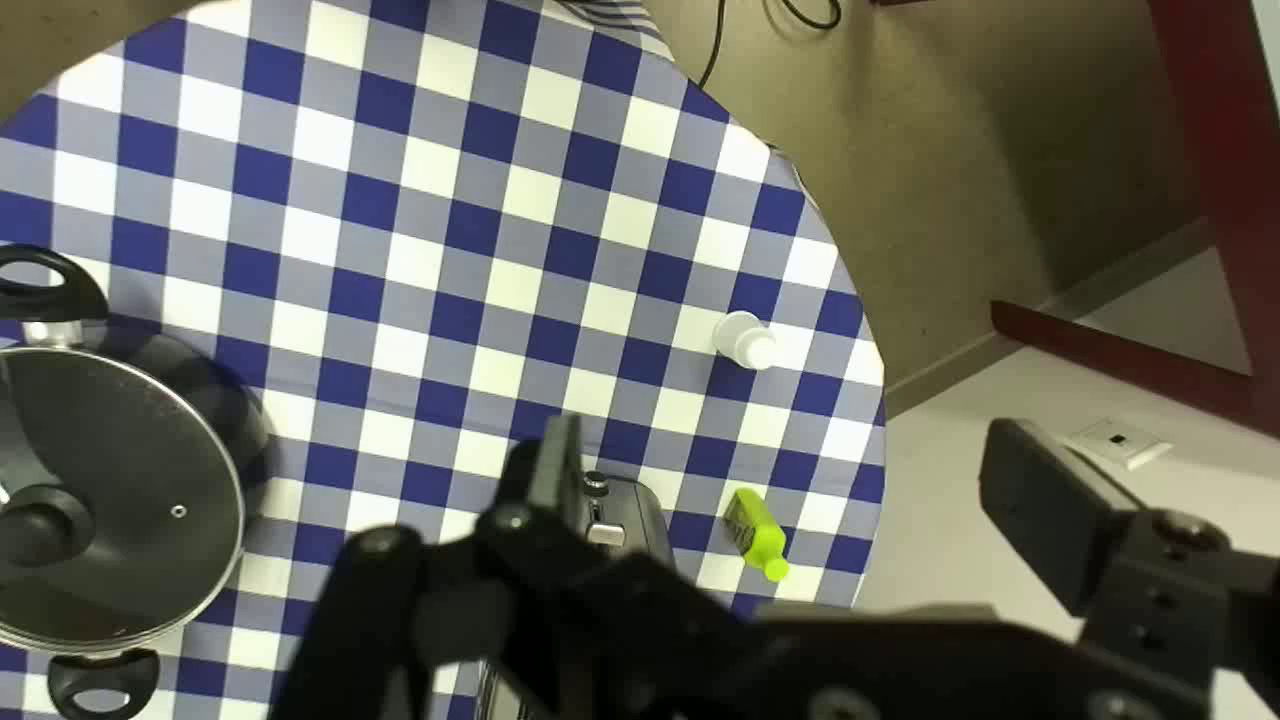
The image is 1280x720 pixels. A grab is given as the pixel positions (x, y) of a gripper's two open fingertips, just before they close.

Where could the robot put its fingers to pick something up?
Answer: [[718, 553], [802, 551]]

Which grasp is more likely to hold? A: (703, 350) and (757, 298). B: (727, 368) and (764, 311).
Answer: B

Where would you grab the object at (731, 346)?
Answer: [[740, 300], [751, 384]]

